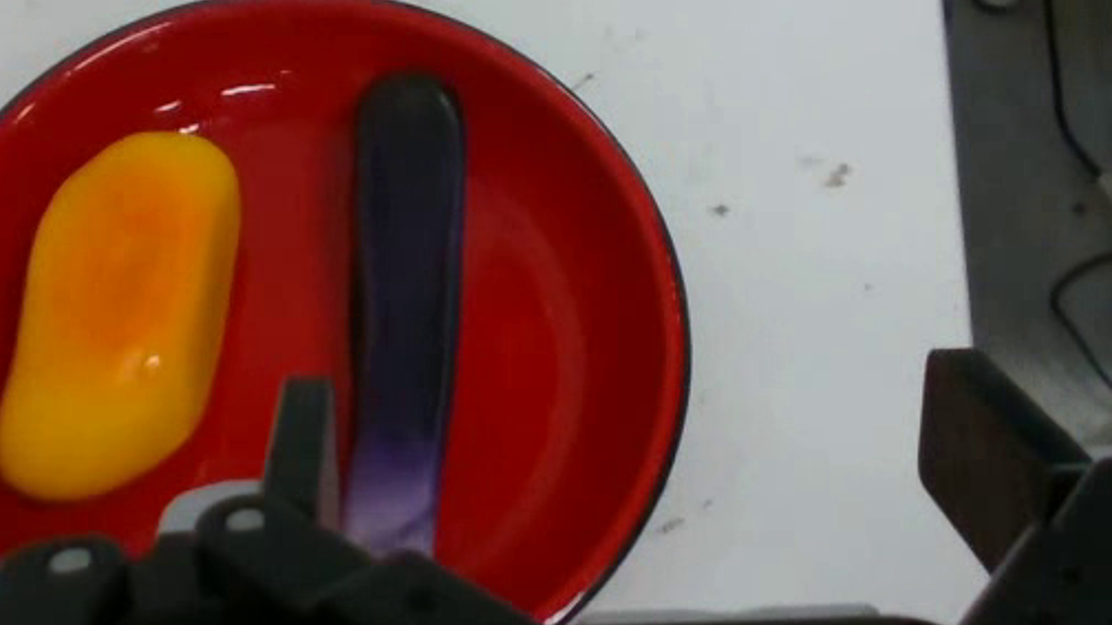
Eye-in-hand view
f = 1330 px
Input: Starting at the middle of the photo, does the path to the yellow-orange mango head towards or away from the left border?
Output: towards
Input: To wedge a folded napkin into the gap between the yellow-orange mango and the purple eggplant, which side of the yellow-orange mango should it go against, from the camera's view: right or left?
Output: right
